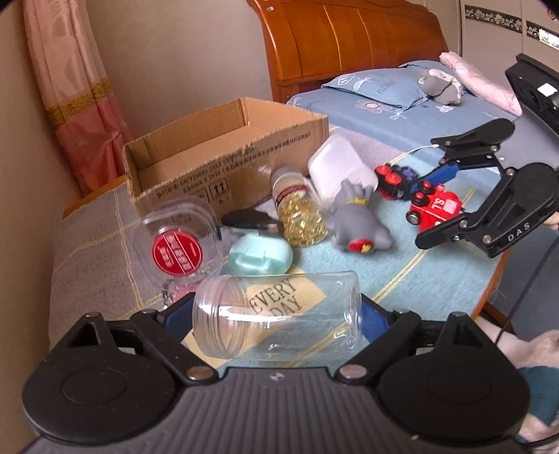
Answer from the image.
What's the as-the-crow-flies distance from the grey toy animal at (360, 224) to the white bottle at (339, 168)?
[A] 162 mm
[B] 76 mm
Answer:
B
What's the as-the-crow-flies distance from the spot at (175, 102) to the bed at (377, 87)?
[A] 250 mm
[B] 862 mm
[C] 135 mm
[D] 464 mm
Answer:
B
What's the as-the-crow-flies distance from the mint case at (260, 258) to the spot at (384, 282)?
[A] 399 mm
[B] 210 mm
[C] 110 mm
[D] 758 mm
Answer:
C
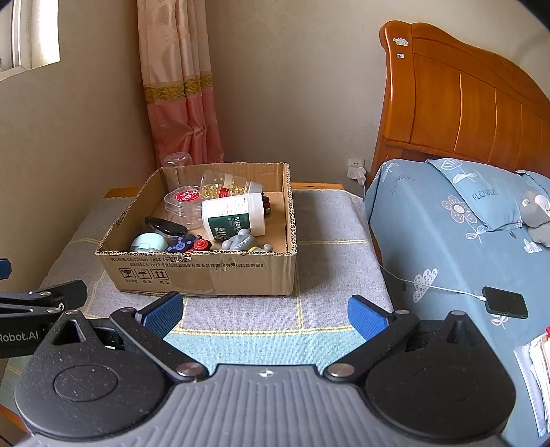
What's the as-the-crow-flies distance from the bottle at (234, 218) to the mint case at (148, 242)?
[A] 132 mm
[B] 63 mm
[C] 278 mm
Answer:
A
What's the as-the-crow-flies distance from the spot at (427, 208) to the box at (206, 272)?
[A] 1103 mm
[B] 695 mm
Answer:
B
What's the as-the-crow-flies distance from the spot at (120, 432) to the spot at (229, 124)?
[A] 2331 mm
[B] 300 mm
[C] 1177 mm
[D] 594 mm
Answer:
C
